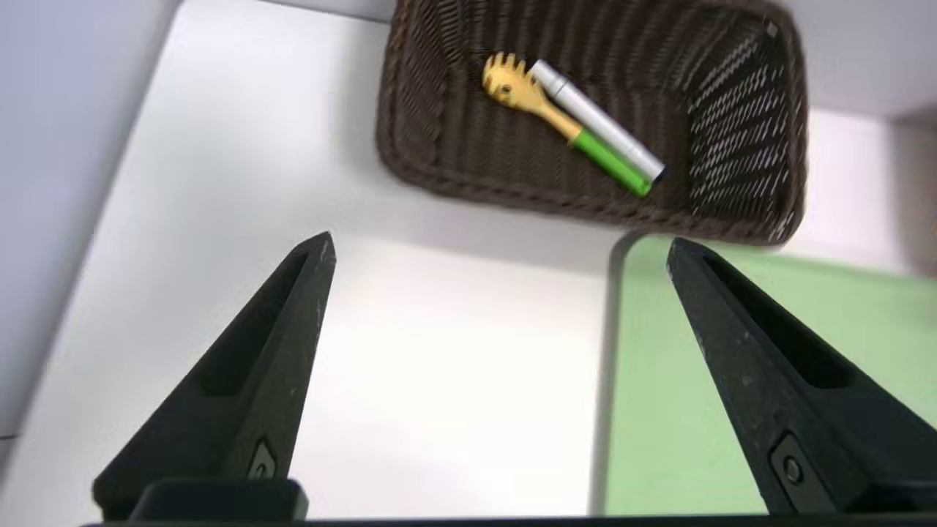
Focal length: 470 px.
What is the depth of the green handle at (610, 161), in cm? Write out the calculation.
Actual span ≈ 7.9 cm
Edge pixels: (578, 135), (647, 192)
Apparent span = √((647 − 578)² + (192 − 135)²) = 89 px
Depth = focal length × actual span / apparent span = 470 × 7.9 / 89 = 41.7 cm
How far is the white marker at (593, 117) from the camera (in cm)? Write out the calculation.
Actual span ≈ 14.6 cm
Edge pixels: (533, 65), (659, 175)
Apparent span = √((659 − 533)² + (175 − 65)²) = 167 px
Depth = focal length × actual span / apparent span = 470 × 14.6 / 167 = 41.1 cm
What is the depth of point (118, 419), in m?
0.348
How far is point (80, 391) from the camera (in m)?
0.351
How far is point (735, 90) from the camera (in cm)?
39.6
